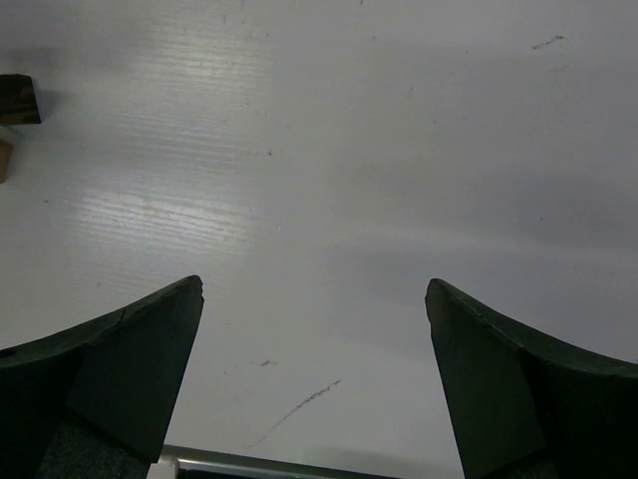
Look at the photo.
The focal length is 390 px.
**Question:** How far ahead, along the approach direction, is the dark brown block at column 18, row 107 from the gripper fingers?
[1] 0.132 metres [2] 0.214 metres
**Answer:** 1

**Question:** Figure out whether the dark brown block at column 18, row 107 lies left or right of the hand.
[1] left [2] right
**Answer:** 1

